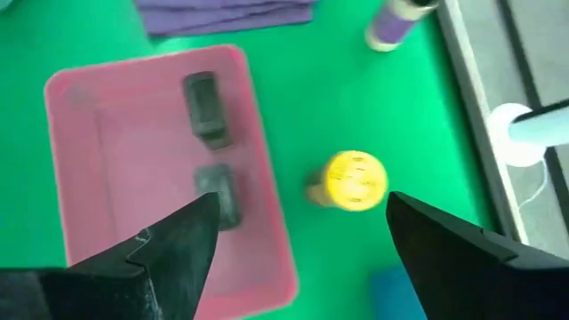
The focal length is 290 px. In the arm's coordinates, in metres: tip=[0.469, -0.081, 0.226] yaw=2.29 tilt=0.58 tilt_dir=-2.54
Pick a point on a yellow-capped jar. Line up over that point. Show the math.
Yellow-capped jar: at (349, 180)
Where the gripper would land: (281, 215)
Gap right in the picture ≈ 0.053 m
Gap up in the picture ≈ 0.028 m
Picture right, in the arm's axes = (cos(yaw), sin(yaw)) = (cos(2.29), sin(2.29)) = (-0.659, 0.752)
Picture up, in the arm's axes = (-sin(yaw), cos(yaw)) = (-0.752, -0.659)
Move = gap right × picture right + gap up × picture up = 0.053 × (-0.659, 0.752) + 0.028 × (-0.752, -0.659) = (-0.056, 0.021) m
Target = tip + move = (0.469, -0.081) + (-0.056, 0.021) = (0.413, -0.060) m
Distance to move = √((-0.056)² + 0.021²) = 0.060 m
Lined up to begin with (within 0.02 m)? 0.060 ≥ 0.02, so no
